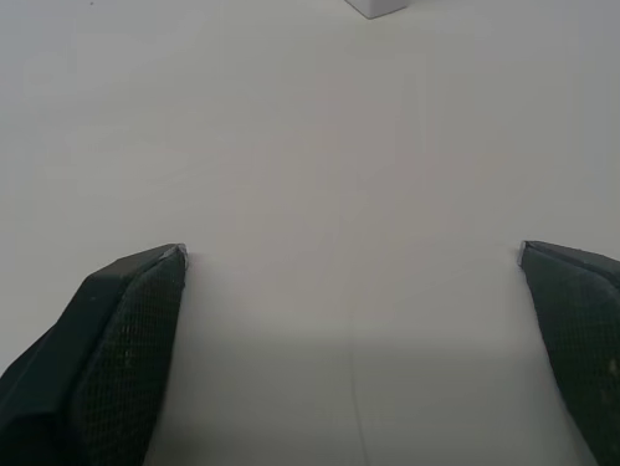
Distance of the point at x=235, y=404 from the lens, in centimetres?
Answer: 8.7 centimetres
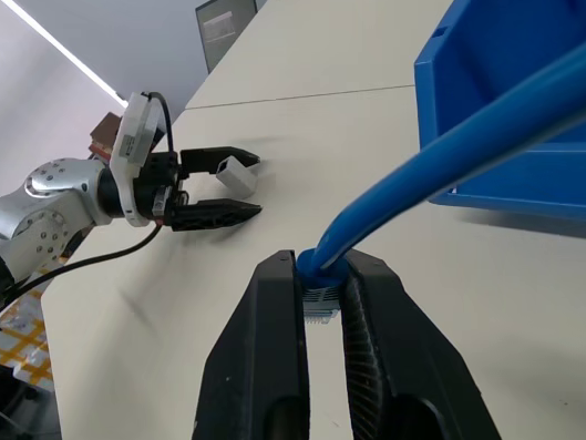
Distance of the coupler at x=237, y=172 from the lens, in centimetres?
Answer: 37.9 centimetres
